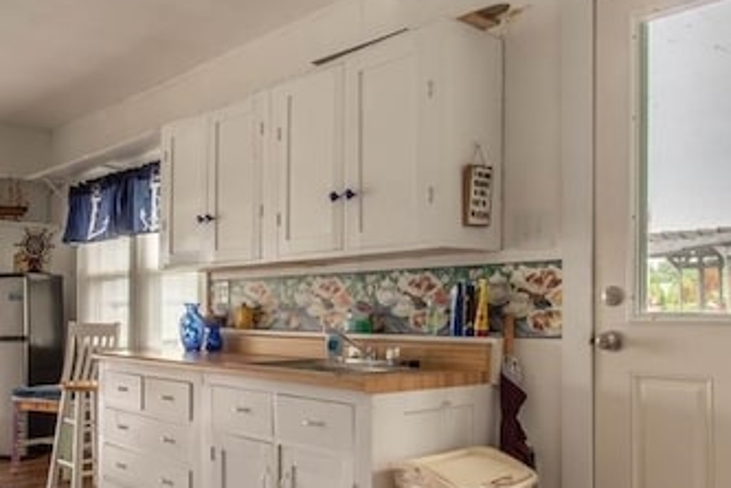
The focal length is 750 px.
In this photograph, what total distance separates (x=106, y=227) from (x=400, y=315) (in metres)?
2.71

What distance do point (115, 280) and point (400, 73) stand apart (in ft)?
10.4

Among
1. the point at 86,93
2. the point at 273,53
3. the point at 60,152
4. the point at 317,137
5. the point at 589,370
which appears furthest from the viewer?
the point at 60,152

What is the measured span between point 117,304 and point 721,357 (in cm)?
396

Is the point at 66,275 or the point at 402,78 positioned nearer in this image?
the point at 402,78

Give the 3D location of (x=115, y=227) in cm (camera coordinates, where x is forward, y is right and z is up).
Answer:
(490, -170, 12)

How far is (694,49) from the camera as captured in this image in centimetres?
256

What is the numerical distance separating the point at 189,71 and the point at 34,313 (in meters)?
2.15

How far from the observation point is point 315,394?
2491mm

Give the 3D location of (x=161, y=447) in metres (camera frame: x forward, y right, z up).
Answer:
(3.18, -0.91, -0.91)

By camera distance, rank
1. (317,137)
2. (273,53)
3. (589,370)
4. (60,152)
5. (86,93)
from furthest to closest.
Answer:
1. (60,152)
2. (86,93)
3. (273,53)
4. (317,137)
5. (589,370)

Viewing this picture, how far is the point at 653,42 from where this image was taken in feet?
8.67

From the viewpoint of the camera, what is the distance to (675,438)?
2.45 metres

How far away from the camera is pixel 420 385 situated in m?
2.49

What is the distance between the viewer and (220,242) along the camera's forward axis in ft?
11.9

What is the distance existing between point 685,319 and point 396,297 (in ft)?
3.68

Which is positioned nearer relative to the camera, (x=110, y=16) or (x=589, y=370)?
(x=589, y=370)

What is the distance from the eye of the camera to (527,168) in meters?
2.86

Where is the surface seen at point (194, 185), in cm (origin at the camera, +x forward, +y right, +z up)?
(378, -88, 30)

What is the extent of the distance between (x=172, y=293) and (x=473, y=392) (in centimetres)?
252

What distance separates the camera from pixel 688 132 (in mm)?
2548

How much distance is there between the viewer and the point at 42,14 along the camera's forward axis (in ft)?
11.7

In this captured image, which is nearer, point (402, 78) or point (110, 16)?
point (402, 78)
